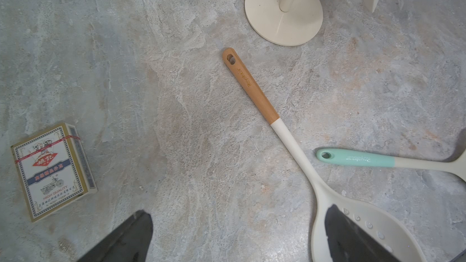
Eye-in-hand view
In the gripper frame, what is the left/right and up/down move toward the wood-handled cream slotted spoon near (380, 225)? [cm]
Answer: right by 18.9 centimetres, down by 15.3 centimetres
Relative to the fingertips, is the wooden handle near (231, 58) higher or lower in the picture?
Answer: higher
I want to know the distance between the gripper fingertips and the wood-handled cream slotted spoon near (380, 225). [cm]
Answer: 26.2 centimetres
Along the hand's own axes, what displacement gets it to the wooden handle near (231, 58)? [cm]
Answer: left by 1.3 centimetres, up by 2.6 centimetres, forward by 22.0 centimetres
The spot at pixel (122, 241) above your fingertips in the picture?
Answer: no
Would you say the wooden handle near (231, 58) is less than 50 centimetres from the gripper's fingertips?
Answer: yes
